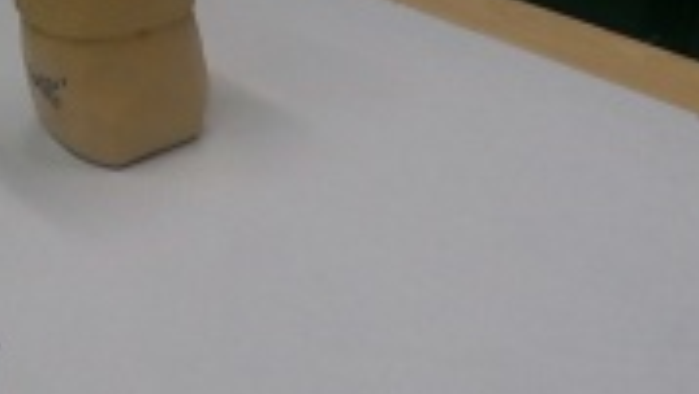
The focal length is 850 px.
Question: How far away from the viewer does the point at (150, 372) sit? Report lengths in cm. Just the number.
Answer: 26.1

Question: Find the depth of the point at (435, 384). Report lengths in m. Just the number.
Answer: 0.260

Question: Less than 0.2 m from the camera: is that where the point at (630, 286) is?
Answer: No.

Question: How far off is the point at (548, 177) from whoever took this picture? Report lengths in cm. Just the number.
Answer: 36.5

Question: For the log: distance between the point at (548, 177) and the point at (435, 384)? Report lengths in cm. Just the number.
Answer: 13.7

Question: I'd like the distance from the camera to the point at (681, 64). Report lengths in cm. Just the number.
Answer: 50.3

